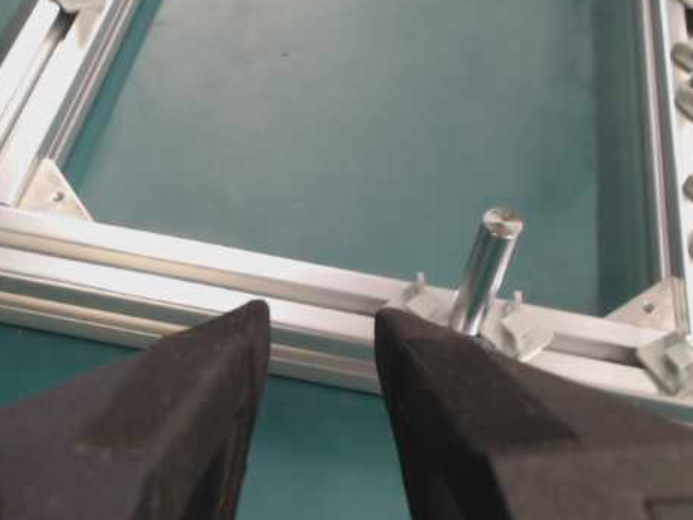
- What's nearer the camera in this picture, the spot at pixel (116,334) or the spot at pixel (522,209)?
- The spot at pixel (116,334)
- How far into the scene is the spot at pixel (325,184), counting from the camera? (Unit: centimetres)
- Approximately 39.9 centimeters
- Tell me the distance from the viewpoint to the spot at pixel (36,11). (Unit: centimetres)
- Approximately 40.4 centimeters
